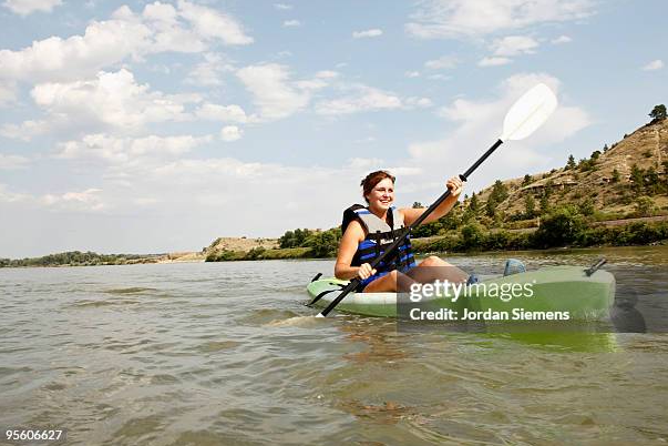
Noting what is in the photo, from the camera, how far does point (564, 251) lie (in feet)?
120

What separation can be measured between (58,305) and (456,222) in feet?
210

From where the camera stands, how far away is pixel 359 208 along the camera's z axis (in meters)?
5.94

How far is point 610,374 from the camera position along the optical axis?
3029 mm

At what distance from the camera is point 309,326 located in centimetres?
578

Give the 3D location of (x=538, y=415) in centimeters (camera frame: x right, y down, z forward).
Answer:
(99, 93, 238)

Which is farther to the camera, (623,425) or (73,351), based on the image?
(73,351)

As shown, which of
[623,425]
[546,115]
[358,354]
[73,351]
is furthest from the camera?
[546,115]

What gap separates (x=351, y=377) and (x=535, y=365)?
1.26m

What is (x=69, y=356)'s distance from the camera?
14.8 feet

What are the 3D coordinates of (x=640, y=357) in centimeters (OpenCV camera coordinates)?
(213, 94, 340)

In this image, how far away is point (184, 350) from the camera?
4588mm

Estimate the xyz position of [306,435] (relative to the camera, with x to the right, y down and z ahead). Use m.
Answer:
(-0.13, 1.00, 2.30)

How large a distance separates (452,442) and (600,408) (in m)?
0.86

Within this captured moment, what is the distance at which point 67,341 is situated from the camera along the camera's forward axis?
5.37m

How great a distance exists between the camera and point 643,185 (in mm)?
63215

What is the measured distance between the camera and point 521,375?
3.11 metres

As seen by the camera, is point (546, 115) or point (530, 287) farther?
point (546, 115)

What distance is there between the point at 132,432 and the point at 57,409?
30.1 inches

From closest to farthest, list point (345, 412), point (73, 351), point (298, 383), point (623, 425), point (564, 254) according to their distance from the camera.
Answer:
point (623, 425), point (345, 412), point (298, 383), point (73, 351), point (564, 254)

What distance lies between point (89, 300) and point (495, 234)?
1778 inches

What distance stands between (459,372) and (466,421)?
3.05 feet

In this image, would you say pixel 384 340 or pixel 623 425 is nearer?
pixel 623 425
